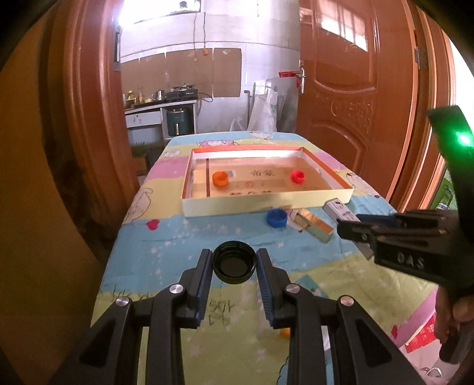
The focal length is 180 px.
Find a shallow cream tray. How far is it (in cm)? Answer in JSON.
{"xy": [266, 205], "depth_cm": 27.5}
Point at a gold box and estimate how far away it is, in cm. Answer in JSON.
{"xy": [315, 225], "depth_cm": 23.4}
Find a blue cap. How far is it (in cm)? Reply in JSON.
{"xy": [277, 218], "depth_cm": 26.2}
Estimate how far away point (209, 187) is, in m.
0.33
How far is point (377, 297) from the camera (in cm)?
14.8
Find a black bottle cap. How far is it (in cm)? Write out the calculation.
Pixel: (234, 266)
Opposite edges: (232, 284), (235, 240)
Size in pixels = √((235 - 232)² + (284 - 240)²) = 44 px
True size ≈ 3.1 cm
Distance = focal length · true size / size in pixels = 180 · 3.1 / 44 = 12.7 cm
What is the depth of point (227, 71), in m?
1.72
